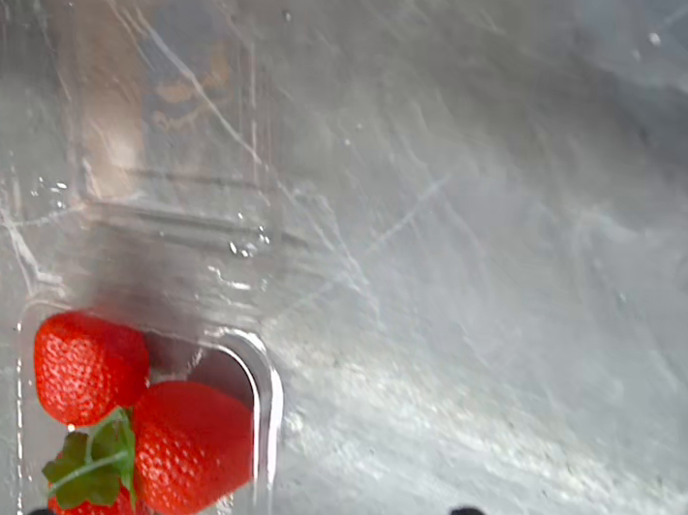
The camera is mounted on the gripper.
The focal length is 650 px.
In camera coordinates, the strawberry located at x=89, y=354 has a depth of 20.8 centimetres.
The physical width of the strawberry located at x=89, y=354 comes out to 3.7 centimetres.
